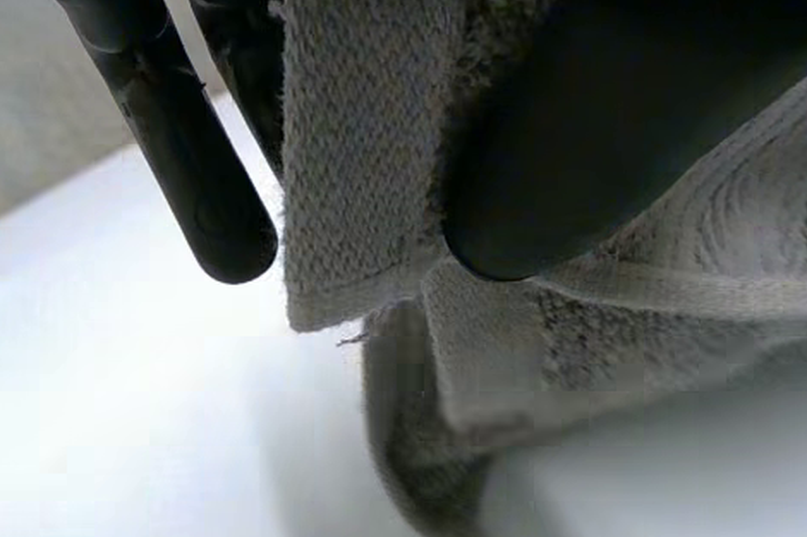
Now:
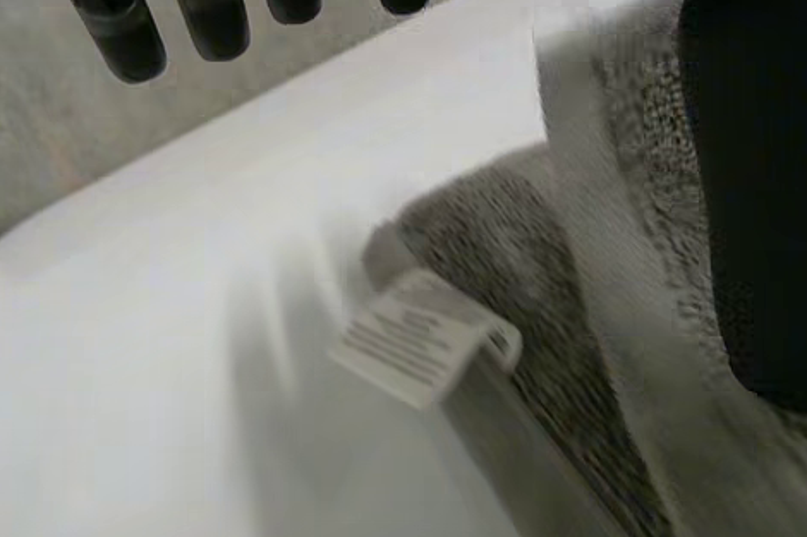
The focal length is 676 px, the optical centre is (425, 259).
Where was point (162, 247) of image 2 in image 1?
[79, 269]
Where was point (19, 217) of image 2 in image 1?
out of view
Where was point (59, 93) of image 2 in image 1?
out of view
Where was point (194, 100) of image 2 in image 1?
[102, 137]
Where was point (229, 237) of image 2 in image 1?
[130, 261]
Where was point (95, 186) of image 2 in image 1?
[19, 211]
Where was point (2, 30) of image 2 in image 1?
out of view
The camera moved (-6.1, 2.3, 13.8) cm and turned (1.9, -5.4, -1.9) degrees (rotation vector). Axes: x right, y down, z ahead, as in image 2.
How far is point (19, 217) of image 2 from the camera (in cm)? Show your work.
Match in image 1: out of view, so can't triangulate
Depth ≈ 54.3 cm
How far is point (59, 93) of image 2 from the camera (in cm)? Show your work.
Match in image 1: out of view, so can't triangulate
Depth ≈ 51.4 cm
